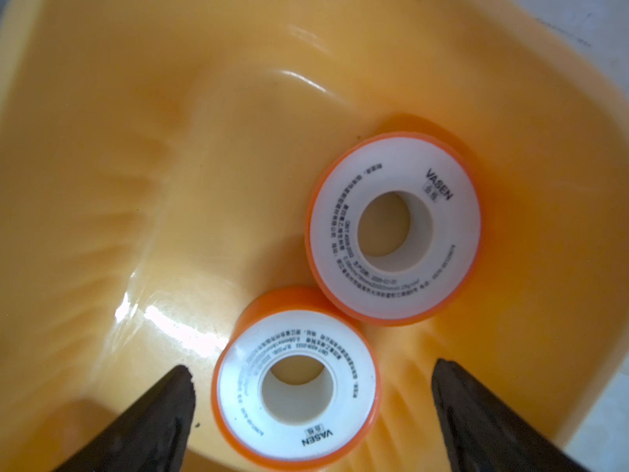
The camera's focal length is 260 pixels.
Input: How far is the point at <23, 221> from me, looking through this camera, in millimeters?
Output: approximately 82 millimeters
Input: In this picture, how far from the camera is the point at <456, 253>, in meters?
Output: approximately 0.11 meters
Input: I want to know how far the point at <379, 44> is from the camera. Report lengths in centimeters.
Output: approximately 9 centimeters
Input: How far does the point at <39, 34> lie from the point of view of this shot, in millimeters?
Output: approximately 65 millimeters
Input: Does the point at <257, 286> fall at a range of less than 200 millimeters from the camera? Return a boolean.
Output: true
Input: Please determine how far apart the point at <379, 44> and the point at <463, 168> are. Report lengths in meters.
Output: approximately 0.05 meters
